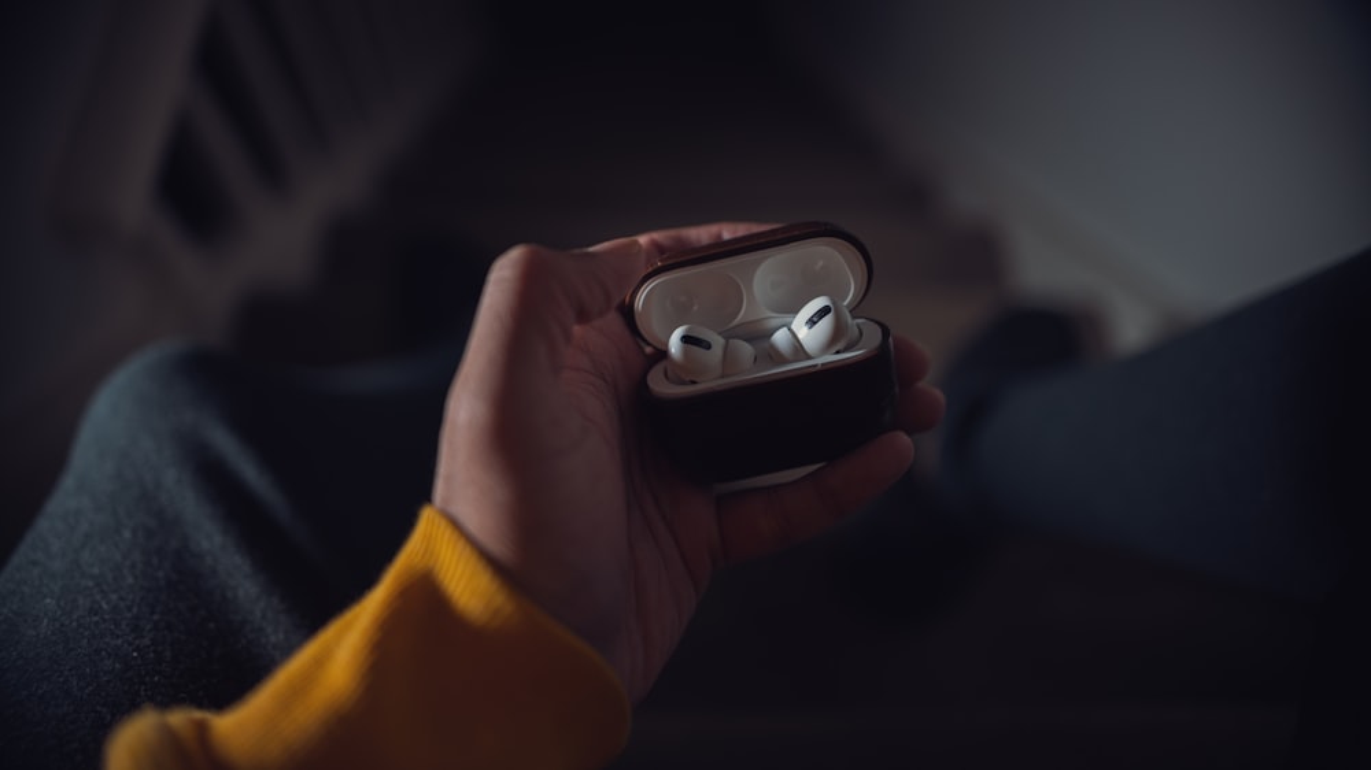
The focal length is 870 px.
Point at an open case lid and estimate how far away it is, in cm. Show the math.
Location: (749, 282)
Edge pixels: (625, 310), (869, 255)
Size in pixels = sqrt((869 - 625)^2 + (310 - 255)^2) = 250 px
True size: about 6.5 cm
Distance = focal length * true size / size in pixels = 870 * 6.5 / 250 = 22.6 cm
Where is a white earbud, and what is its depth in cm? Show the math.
Location: (705, 355)
Edge pixels: (666, 354), (756, 356)
Size in pixels = sqrt((756 - 666)^2 + (356 - 354)^2) = 90 px
True size: about 2.2 cm
Distance = focal length * true size / size in pixels = 870 * 2.2 / 90 = 21.3 cm
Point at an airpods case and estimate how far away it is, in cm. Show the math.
Location: (771, 389)
Edge pixels: (751, 236), (779, 480)
Size in pixels = sqrt((779 - 751)^2 + (480 - 236)^2) = 246 px
True size: about 6.0 cm
Distance = focal length * true size / size in pixels = 870 * 6.0 / 246 = 21.2 cm
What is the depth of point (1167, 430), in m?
0.243
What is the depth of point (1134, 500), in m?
0.251
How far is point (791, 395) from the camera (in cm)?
20.8
